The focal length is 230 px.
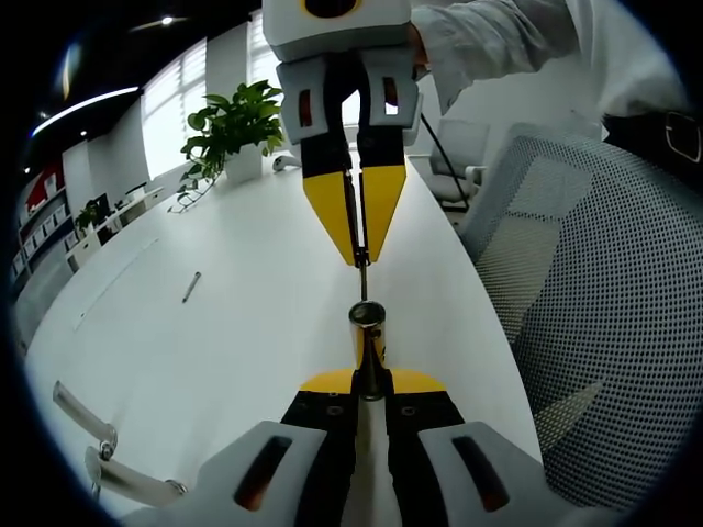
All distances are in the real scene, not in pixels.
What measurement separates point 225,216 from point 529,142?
1.637 feet

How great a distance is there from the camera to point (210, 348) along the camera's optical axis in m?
0.139

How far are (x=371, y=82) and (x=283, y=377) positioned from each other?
17.7cm

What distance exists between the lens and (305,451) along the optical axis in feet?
0.159

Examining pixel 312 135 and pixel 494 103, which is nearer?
pixel 312 135

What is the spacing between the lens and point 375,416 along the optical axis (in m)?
0.104

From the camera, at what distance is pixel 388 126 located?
0.097 meters

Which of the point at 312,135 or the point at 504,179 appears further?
the point at 504,179

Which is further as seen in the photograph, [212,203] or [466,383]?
[212,203]

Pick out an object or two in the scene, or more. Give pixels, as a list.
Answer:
- short metal pin [364, 282]
- grey mesh chair [593, 276]

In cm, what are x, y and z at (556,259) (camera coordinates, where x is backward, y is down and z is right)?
(-14.7, -0.6, 15.8)

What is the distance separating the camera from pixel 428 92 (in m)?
1.698

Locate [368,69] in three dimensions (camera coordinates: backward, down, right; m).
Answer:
(-0.093, -0.108, 0.000)

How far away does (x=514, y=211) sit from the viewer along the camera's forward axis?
0.200m

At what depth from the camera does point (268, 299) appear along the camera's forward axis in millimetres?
185

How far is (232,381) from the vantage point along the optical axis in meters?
0.119

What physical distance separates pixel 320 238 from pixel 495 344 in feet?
0.711

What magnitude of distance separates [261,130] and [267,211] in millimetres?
447
